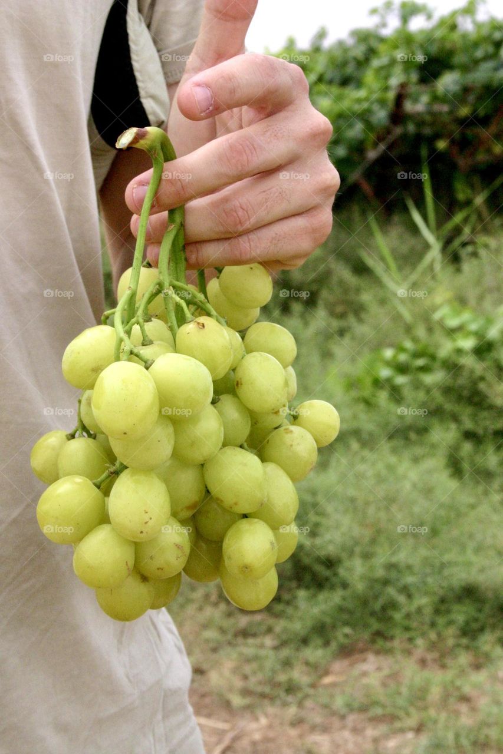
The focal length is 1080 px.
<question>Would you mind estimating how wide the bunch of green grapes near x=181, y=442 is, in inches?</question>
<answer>4.0in or so.</answer>
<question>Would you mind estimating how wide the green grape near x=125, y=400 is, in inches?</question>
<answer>0.9in or so.</answer>
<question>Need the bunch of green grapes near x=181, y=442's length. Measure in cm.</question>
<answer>Maybe 17.8cm.</answer>
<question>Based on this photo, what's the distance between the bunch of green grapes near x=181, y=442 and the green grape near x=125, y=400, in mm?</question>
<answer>I get 39mm.</answer>
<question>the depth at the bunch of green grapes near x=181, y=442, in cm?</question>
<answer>Roughly 40.0cm.</answer>
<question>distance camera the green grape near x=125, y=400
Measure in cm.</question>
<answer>Maybe 36.9cm.</answer>
